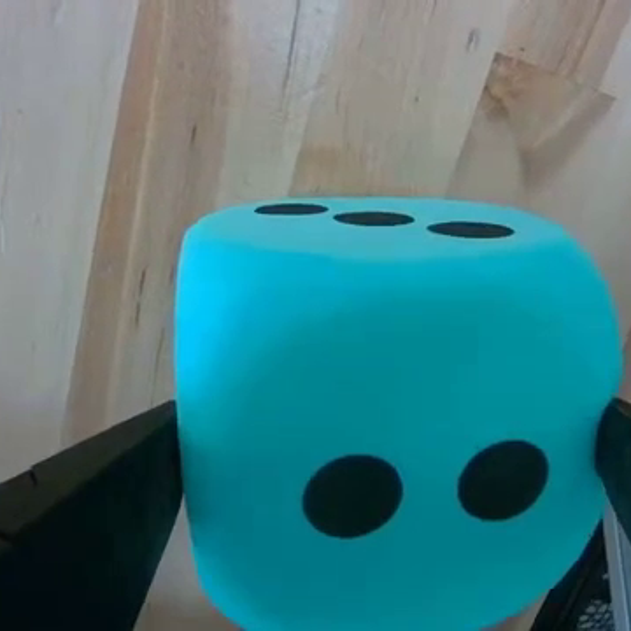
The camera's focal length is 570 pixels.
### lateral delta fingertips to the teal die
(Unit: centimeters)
0.2 centimeters to the left

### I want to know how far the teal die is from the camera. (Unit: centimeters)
9.4 centimeters

